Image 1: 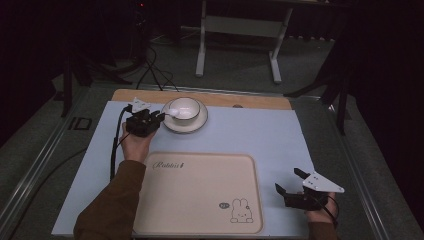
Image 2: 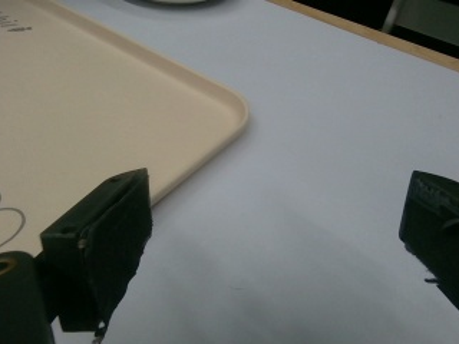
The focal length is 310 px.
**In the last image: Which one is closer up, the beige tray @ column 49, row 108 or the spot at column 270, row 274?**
the spot at column 270, row 274

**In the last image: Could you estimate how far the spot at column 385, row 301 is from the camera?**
6.1 inches

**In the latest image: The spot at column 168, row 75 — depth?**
10.8 inches

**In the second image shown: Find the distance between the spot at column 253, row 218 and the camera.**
7.2 inches

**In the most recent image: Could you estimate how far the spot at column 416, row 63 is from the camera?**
13.3 inches

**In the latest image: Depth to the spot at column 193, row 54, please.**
12.3 inches

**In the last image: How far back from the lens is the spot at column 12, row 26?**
12.4 inches

